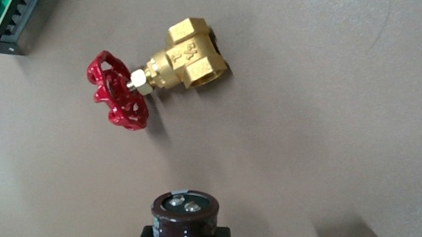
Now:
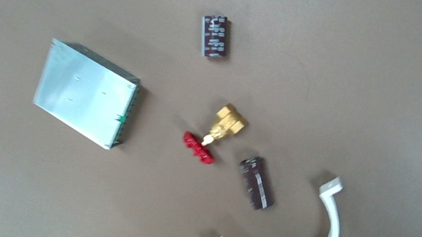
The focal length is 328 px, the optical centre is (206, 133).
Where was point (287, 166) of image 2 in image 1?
[280, 184]
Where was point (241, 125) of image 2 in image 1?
[207, 68]
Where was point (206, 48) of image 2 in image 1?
out of view
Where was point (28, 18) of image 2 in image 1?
out of view
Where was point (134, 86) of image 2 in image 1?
out of view
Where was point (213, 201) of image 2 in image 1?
[132, 200]
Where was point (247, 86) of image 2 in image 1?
out of view
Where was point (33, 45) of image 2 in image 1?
out of view
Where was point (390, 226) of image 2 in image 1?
out of view
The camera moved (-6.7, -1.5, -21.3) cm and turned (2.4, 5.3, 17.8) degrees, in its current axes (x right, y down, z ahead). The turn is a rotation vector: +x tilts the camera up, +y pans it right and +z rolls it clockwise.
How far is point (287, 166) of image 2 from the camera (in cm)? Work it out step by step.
Match in image 1: (280, 184)
Lens distortion: small
Corrected for the turn = (280, 184) rotated by (-2.4, -5.3, -17.8) degrees = (263, 177)
Disparity in x = 263 − 287 = -24 px
Pixels from centre = 263 − 206 = 57 px
Depth = (focal length × move right − pixels from centre × move ahead) ÷ disparity = (328 × (-6.7) − 57 × (-21.3)) ÷ (-24) = (-2197.6 − (-1214.1)) ÷ (-24) = -983.5 ÷ (-24) = 41.0 cm
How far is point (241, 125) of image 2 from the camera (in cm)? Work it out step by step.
Match in image 1: (207, 68)
Lens distortion: small
Corrected for the turn = (207, 68) rotated by (-2.4, -5.3, -17.8) degrees = (159, 89)
Disparity in x = 159 − 241 = -82 px
Pixels from centre = 159 − 206 = -47 px
Depth = (focal length × move right − pixels from centre × move ahead) ÷ disparity = (328 × (-6.7) − (-47) × (-21.3)) ÷ (-82) = (-2197.6 − 1001.1) ÷ (-82) = -3198.7 ÷ (-82) = 39.0 cm
